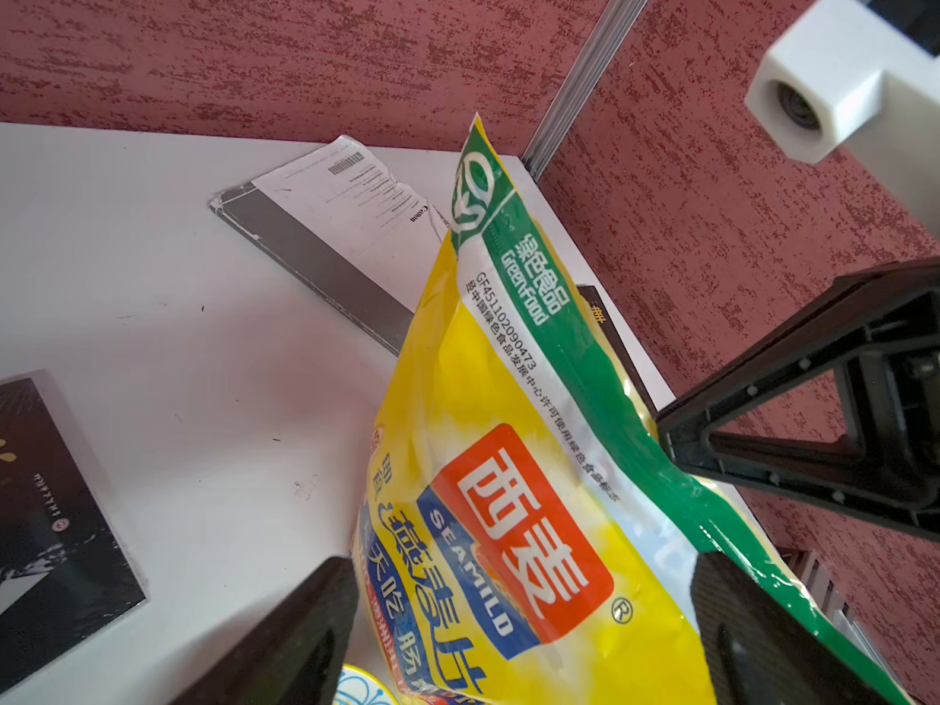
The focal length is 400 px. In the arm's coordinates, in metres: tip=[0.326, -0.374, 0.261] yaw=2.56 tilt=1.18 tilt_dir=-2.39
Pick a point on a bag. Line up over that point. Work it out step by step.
Bag: pixel (535, 530)
Spot straight below the gripper: (378, 620)
Offset right in the picture ≈ 0.023 m
Offset up in the picture ≈ 0.018 m
Picture right, in the arm's axes = (cos(yaw), sin(yaw)) = (cos(2.56), sin(2.56)) = (-0.836, 0.549)
Picture up, in the arm's axes = (-sin(yaw), cos(yaw)) = (-0.549, -0.836)
Move = offset right × picture right + offset up × picture up = 0.023 × (-0.836, 0.549) + 0.018 × (-0.549, -0.836) = (-0.029, -0.002) m
New position = tip + move = (0.326, -0.374) + (-0.029, -0.002) = (0.297, -0.376) m
Length of the move = √((-0.029)² + (-0.002)²) = 0.029 m
Lined up before moving (within 0.02 m)? 0.029 ≥ 0.02, so no
